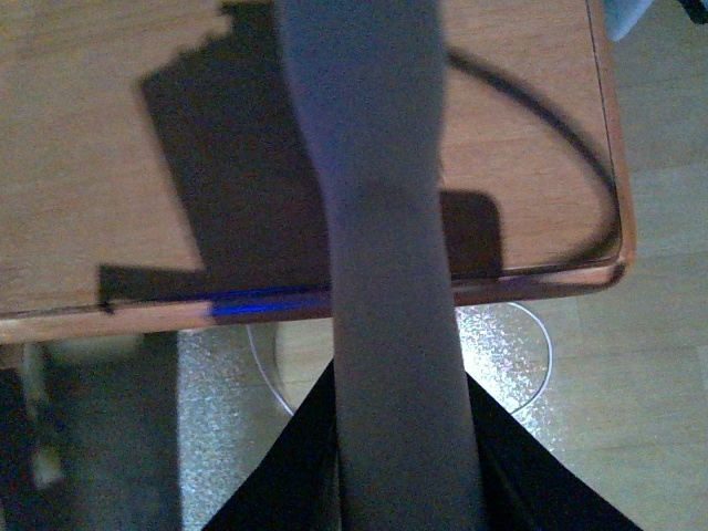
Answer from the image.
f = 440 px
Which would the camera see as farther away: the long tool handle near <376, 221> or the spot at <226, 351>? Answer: The spot at <226, 351> is the more distant one.
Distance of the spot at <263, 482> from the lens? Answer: Roughly 6.3 cm.
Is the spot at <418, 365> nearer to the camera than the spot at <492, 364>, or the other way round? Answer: That would be the spot at <418, 365>.
